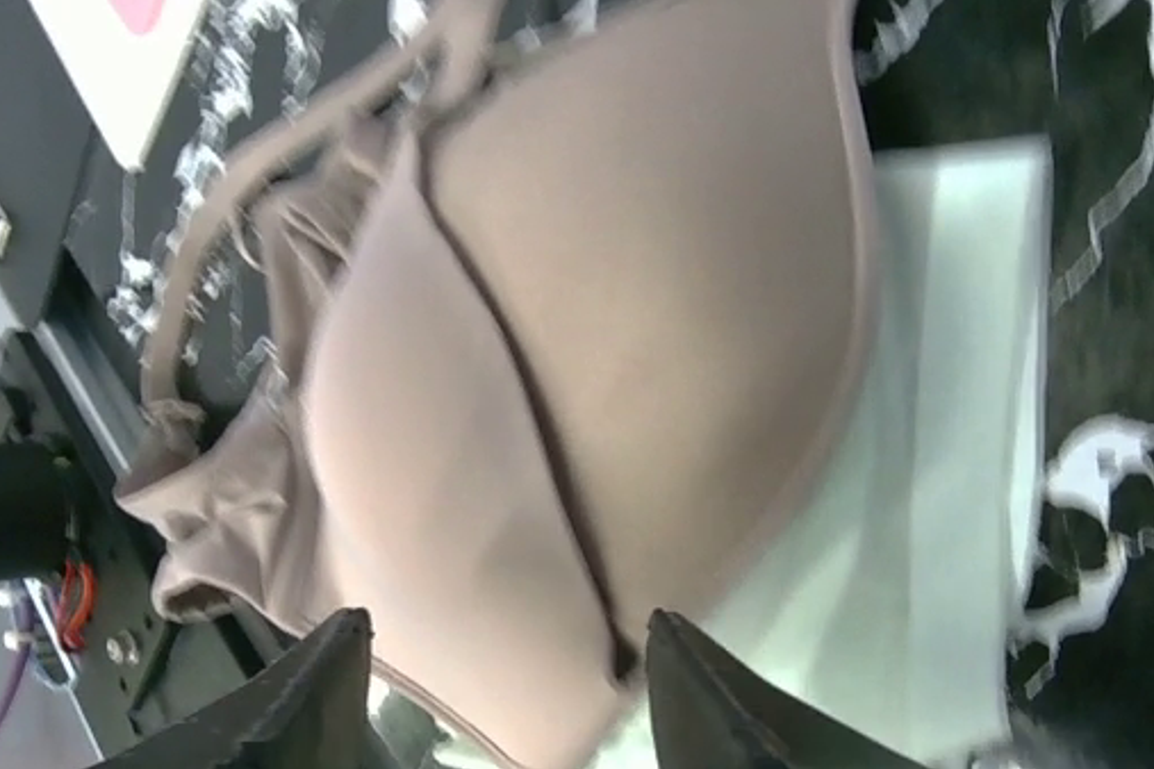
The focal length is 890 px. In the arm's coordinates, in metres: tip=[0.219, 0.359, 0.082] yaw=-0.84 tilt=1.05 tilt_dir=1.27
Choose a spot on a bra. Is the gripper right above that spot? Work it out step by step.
Bra: at (570, 283)
Spot straight below the gripper: (611, 611)
Gap right in the image: about -0.007 m
Gap up in the image: about 0.063 m
Image right, in the arm's axes = (cos(yaw), sin(yaw)) = (cos(-0.84), sin(-0.84)) = (0.667, -0.745)
Image up, in the arm's axes = (-sin(yaw), cos(yaw)) = (0.745, 0.667)
Move = gap right * image right + gap up * image up = -0.007 * (0.667, -0.745) + 0.063 * (0.745, 0.667) = (0.042, 0.047) m
Goal = tip + move = (0.219, 0.359) + (0.042, 0.047) = (0.261, 0.406) m
Length of the move = sqrt(0.042^2 + 0.047^2) = 0.063 m
Lined up (within 0.02 m)? 0.063 >= 0.02, so no
